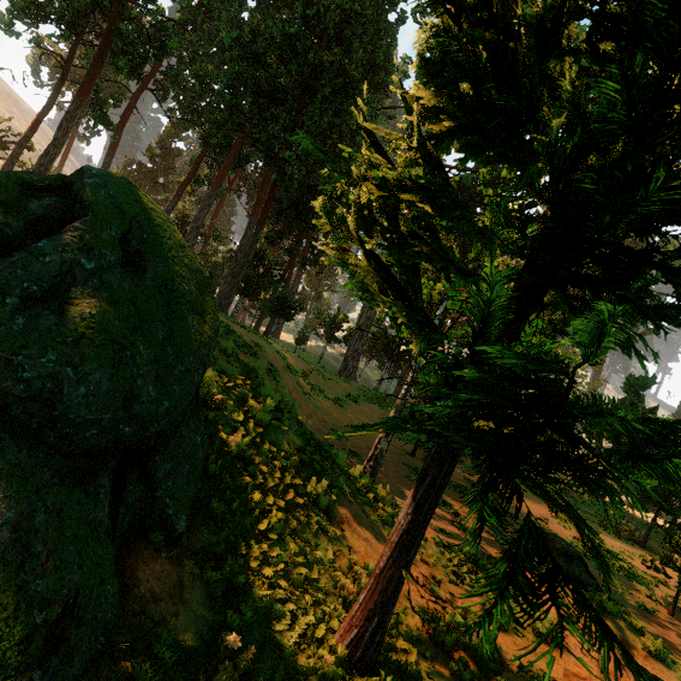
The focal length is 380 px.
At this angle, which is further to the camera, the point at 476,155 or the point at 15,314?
the point at 476,155

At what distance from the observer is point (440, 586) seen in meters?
8.27

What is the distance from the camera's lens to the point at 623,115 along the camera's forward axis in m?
2.72

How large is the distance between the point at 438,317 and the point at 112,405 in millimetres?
11915

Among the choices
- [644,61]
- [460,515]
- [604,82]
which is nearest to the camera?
[604,82]

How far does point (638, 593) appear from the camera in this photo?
14.7 metres

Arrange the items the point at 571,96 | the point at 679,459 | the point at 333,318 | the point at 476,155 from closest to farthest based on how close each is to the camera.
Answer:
the point at 679,459 < the point at 571,96 < the point at 476,155 < the point at 333,318

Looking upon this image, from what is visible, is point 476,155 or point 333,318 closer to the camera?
point 476,155

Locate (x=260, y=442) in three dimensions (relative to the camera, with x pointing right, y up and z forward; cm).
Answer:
(-176, -225, 845)

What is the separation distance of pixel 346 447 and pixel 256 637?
13.3m

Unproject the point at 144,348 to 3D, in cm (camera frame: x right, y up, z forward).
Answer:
(-262, -12, 517)

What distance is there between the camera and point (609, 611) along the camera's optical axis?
9.17 metres

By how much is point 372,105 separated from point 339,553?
38179mm

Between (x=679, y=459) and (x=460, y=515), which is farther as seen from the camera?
(x=460, y=515)

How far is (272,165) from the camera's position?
21.6 meters

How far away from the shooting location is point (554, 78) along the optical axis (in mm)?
5406

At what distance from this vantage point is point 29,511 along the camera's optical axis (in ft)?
12.0

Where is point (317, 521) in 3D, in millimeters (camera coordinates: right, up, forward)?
(-469, -3756, 7952)

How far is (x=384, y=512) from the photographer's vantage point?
998cm

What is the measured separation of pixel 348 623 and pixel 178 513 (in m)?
2.99

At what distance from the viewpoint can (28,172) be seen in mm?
5724

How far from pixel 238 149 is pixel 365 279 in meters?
32.5

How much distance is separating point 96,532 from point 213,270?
36513 mm
